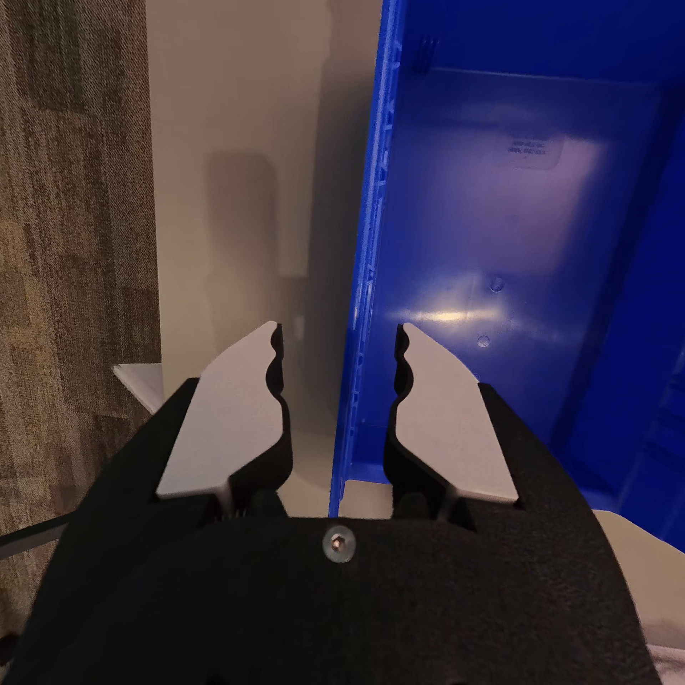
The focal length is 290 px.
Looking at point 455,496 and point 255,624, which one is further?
point 455,496

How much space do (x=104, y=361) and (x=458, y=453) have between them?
4.369ft

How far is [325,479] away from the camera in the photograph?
26.8 centimetres

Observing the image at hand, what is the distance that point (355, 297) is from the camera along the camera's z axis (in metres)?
0.125

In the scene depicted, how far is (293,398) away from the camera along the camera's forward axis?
9.83 inches

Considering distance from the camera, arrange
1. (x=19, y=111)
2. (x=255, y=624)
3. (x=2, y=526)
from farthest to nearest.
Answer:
1. (x=2, y=526)
2. (x=19, y=111)
3. (x=255, y=624)

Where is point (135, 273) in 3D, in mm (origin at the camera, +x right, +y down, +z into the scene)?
(-696, -233, 964)

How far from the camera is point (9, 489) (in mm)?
1226

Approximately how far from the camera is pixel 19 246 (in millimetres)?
963

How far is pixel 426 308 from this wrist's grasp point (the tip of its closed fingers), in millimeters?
106

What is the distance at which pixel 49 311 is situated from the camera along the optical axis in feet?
3.328

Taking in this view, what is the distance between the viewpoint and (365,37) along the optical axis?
18.4 cm

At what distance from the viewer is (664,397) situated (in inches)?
7.14

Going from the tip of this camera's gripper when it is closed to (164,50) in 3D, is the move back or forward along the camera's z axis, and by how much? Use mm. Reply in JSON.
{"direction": "forward", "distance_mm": 47}

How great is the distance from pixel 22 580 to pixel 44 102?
6.592ft

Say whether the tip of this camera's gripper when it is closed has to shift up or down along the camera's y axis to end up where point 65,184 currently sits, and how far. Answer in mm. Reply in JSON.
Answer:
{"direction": "up", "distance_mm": 490}

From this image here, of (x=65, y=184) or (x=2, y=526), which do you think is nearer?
(x=65, y=184)

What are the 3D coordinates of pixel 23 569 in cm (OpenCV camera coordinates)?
(-149.0, 105.9, 134.2)

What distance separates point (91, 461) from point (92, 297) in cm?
68.1

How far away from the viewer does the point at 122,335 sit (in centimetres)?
102.2

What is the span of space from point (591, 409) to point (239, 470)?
276 millimetres

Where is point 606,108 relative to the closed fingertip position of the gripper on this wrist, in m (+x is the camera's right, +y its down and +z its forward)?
(0.172, -0.144, 0.042)

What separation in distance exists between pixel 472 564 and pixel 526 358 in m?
0.223

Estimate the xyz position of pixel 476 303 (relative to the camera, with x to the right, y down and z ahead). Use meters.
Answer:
(0.103, -0.030, 0.222)

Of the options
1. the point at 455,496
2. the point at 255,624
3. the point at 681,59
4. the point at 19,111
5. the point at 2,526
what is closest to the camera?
the point at 255,624

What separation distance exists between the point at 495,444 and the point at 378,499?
0.233 metres
